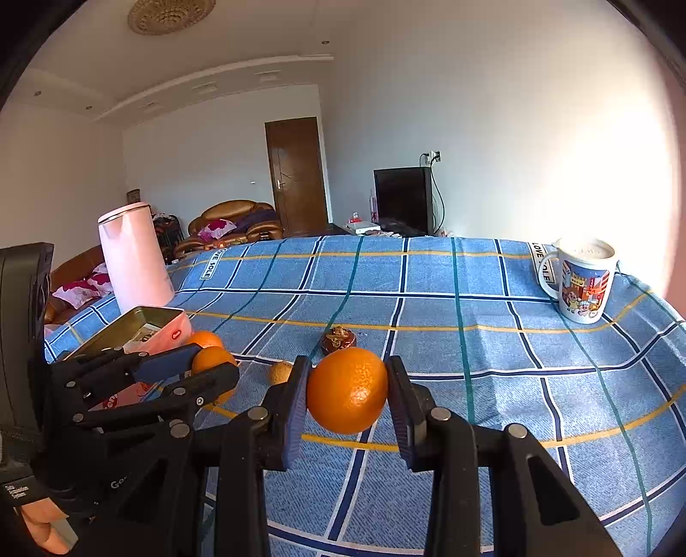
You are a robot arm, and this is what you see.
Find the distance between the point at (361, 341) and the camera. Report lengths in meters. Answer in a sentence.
As far as I can tell, the point at (361, 341) is 0.29 m from the camera.
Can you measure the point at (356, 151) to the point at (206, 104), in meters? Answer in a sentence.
The direct distance between the point at (356, 151) and the point at (206, 104) works out to 2.82 m.
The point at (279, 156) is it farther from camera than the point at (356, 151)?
yes
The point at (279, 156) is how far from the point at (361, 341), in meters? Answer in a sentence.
The straight-line distance between the point at (361, 341) and the point at (279, 156) is 4.42 m.
